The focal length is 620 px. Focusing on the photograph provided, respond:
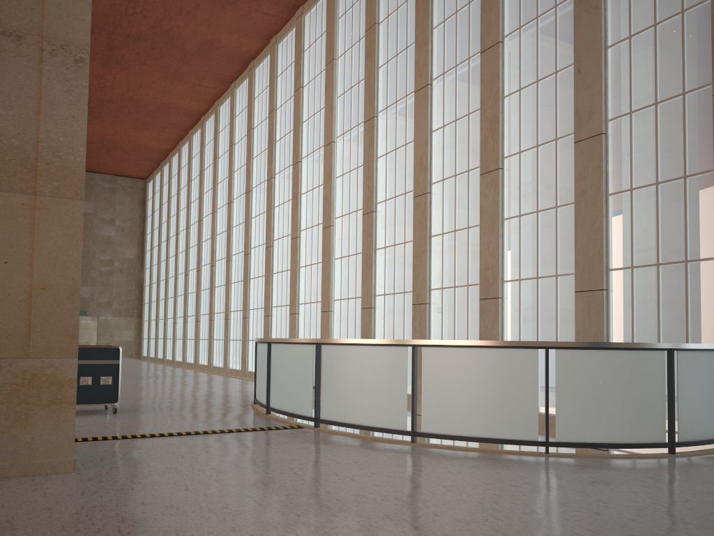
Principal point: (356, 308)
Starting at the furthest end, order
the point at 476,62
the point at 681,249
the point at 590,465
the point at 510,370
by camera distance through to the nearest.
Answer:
the point at 476,62 > the point at 681,249 > the point at 510,370 > the point at 590,465

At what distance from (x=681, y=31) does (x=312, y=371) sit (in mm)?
10066

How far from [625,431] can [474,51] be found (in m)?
12.6

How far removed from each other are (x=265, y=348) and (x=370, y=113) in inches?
467

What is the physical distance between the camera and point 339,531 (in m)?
5.60

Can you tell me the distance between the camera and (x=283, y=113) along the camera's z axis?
101ft

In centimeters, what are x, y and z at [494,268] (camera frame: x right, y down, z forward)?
(372, -108, 1666)

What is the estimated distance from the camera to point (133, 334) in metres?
59.8

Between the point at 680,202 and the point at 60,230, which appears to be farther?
the point at 680,202

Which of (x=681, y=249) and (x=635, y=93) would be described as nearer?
(x=681, y=249)

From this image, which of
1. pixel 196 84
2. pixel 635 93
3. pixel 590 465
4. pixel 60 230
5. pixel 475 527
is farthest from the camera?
pixel 196 84

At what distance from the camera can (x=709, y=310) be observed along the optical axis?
11.7 meters

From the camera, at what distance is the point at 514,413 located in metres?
9.79

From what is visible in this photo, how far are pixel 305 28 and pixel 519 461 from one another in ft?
83.2

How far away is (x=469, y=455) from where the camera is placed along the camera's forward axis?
9.50m

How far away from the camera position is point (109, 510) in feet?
20.3

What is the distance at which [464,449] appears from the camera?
9927 mm

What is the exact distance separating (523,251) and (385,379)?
6.91m

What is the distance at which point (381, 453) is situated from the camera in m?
9.56

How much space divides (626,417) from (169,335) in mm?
44945

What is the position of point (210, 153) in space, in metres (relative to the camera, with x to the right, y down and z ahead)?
(-9.94, -10.46, 41.80)

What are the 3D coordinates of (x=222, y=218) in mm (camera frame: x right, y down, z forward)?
(-8512, -5697, 38925)

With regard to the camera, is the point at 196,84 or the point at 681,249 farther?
the point at 196,84
